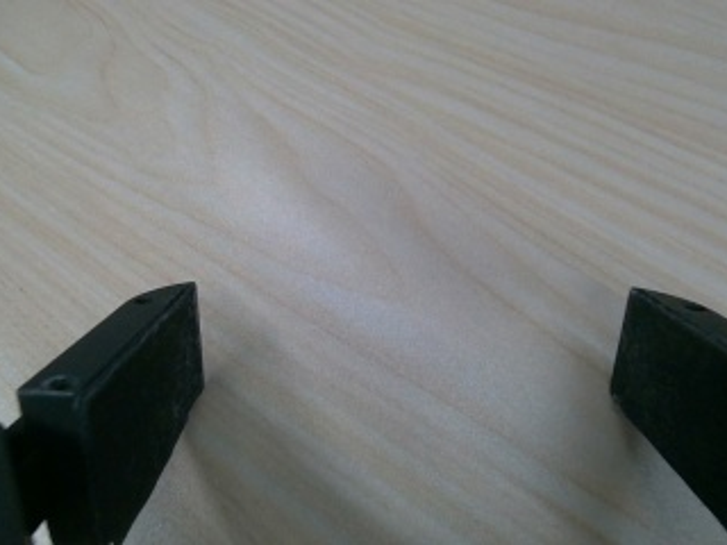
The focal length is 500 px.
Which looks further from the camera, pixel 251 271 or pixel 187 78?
pixel 187 78

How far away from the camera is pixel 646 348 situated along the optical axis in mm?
80

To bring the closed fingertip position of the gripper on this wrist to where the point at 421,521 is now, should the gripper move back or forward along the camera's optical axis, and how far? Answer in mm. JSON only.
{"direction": "back", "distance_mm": 23}

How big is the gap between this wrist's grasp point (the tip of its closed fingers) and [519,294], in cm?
2.8

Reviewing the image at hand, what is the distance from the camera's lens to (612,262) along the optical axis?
0.380ft

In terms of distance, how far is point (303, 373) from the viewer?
0.102 metres

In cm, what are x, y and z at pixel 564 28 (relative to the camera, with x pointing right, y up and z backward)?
(6.3, 7.7, -15.6)

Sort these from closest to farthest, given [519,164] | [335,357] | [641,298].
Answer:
[641,298]
[335,357]
[519,164]

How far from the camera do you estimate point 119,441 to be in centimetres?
6.1

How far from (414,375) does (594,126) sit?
0.088 meters

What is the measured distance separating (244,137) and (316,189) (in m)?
0.027

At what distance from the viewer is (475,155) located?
0.428 feet

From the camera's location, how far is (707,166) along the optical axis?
0.426ft

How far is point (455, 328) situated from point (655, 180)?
0.069 metres

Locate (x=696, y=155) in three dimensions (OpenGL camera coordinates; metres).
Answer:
(0.089, 0.031, -0.132)

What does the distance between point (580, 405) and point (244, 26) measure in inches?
5.64

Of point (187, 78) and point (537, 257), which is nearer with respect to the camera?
point (537, 257)

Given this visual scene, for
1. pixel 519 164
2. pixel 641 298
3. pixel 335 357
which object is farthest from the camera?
pixel 519 164

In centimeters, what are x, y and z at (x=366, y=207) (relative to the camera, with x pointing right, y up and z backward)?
(0.1, 1.6, -12.2)

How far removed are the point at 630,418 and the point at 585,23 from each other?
12.5 centimetres

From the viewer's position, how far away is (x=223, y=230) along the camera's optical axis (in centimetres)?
11.8

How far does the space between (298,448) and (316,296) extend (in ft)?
0.107

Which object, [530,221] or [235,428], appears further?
[530,221]

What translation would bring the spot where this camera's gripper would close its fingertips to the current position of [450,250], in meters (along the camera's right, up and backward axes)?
(0.013, 0.012, -0.004)

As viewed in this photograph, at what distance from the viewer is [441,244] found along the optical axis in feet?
0.386

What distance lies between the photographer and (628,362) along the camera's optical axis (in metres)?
0.085

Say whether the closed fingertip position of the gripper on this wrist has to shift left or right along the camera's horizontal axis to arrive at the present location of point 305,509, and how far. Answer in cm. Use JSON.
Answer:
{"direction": "left", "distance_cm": 1.8}
